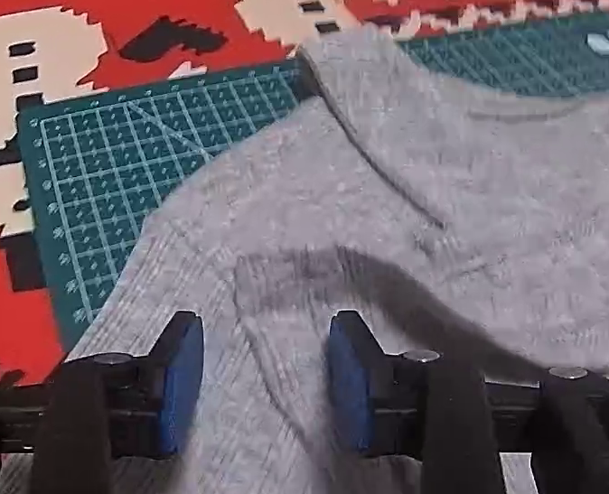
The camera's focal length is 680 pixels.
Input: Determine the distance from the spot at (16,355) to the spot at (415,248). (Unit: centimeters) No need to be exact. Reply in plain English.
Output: The direct distance between the spot at (16,355) and the spot at (415,248) works out to 12 cm.
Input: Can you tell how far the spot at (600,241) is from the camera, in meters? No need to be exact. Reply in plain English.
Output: In this image, the depth of the spot at (600,241) is roughly 0.22 m.
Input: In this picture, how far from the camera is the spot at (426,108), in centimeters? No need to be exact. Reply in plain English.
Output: In this image, the depth of the spot at (426,108) is roughly 24 cm.
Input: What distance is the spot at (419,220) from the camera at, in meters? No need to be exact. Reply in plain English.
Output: The z-distance from the camera to the spot at (419,220) is 0.21 m.
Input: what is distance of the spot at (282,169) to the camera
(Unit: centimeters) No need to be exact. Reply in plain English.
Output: Relative to the camera, the spot at (282,169) sits at a depth of 22 cm.
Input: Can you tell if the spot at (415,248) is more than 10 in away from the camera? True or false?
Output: false
